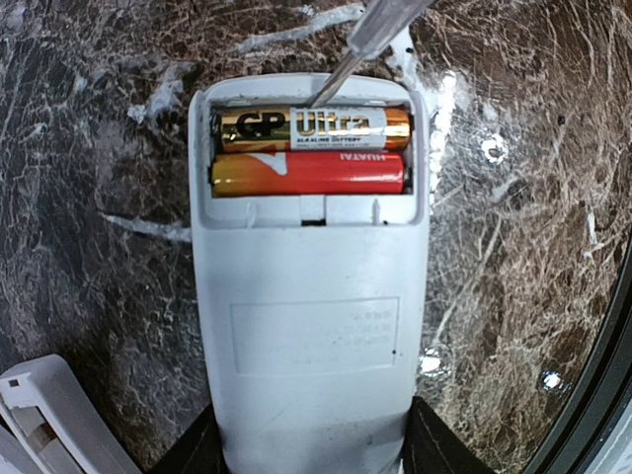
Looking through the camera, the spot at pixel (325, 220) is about 0.072m away.
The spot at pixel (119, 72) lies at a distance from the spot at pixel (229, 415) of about 0.099m.
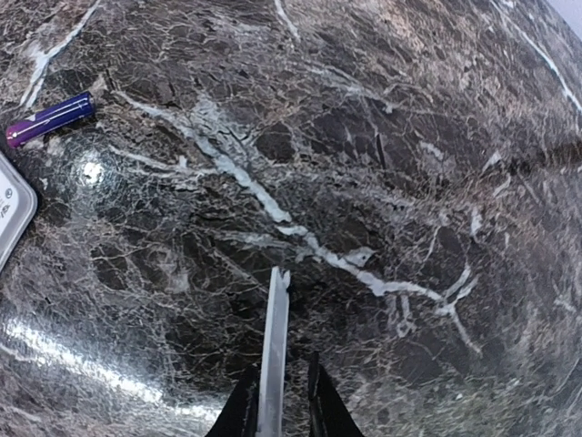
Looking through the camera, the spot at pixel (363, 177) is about 0.134m away.
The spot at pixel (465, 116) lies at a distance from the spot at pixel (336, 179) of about 0.094m.
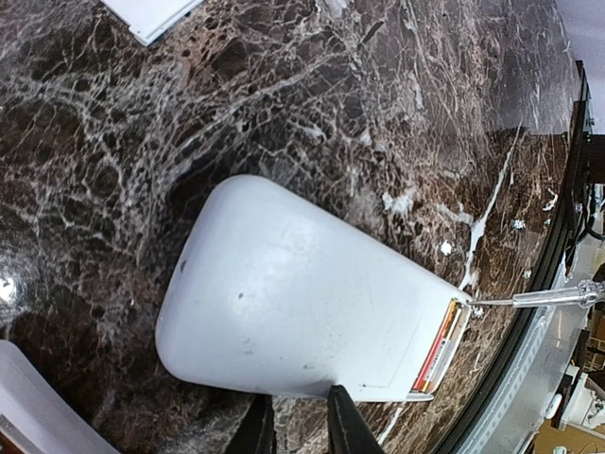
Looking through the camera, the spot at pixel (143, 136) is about 0.073m away.
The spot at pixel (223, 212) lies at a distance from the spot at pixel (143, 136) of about 0.030m.
